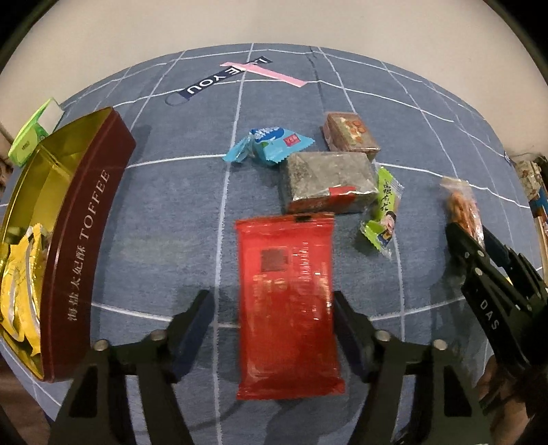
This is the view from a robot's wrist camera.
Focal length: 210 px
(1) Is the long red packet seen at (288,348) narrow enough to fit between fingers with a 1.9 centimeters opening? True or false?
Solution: False.
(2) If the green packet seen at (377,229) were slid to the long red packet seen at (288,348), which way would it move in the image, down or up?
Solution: Down.
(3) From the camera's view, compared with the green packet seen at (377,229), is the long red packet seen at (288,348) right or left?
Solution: Left.
